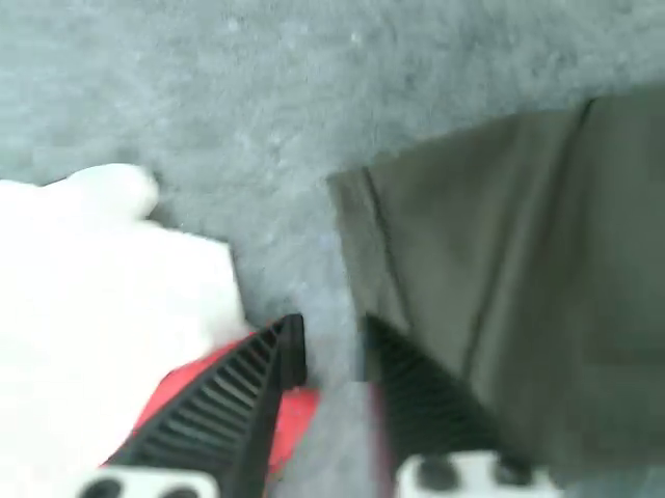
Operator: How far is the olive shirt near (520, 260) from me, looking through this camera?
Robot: 0.211 m
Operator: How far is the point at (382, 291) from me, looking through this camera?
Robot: 0.223 m
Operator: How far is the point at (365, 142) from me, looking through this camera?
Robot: 0.221 m
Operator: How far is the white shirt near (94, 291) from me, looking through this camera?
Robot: 0.215 m
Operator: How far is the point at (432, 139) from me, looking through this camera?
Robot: 0.216 m
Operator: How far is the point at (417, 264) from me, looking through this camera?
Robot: 0.220 m
